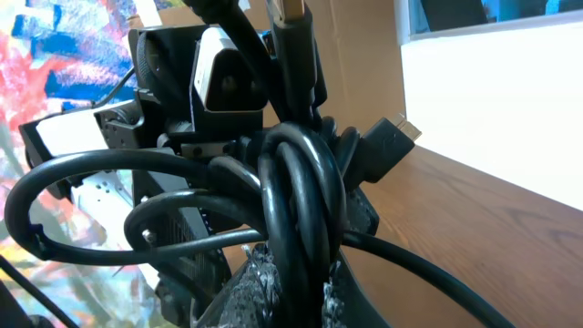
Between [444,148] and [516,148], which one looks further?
[444,148]

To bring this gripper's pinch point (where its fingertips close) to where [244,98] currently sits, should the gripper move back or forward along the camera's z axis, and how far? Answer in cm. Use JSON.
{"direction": "forward", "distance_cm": 8.4}

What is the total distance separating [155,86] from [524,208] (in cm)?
76.9

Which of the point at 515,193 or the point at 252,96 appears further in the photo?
the point at 515,193

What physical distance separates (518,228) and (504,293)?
191 mm

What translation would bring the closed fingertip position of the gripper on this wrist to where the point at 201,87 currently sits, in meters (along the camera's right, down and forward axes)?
(-0.050, -0.078, 0.076)

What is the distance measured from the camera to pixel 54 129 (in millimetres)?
361

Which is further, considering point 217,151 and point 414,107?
point 414,107

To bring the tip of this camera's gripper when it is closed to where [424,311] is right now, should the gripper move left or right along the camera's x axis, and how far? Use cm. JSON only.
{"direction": "right", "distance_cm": 22.0}

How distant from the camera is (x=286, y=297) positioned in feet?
0.208

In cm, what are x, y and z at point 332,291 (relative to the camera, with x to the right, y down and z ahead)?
(0.9, 2.7, 6.2)

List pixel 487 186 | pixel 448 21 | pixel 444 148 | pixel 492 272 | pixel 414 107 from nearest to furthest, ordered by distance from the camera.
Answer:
pixel 492 272 → pixel 487 186 → pixel 448 21 → pixel 444 148 → pixel 414 107

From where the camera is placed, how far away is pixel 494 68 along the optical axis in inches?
27.86

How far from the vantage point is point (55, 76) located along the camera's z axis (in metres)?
0.774

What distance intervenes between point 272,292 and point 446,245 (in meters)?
0.636

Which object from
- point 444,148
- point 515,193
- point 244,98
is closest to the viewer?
point 244,98

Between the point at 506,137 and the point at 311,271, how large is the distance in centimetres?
84.6

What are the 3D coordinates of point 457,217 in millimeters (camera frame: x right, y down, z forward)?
(383, 125, 666)

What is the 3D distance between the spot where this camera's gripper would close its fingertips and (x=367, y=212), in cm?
9.5

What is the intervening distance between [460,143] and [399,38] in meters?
0.403

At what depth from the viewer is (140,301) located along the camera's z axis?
107.8 centimetres

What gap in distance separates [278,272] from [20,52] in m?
0.998

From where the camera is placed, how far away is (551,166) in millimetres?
638

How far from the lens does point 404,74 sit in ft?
3.442

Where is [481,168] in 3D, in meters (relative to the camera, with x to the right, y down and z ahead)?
(0.542, 0.016, 0.826)

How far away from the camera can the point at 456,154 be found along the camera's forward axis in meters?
0.907

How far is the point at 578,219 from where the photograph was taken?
58.2 cm
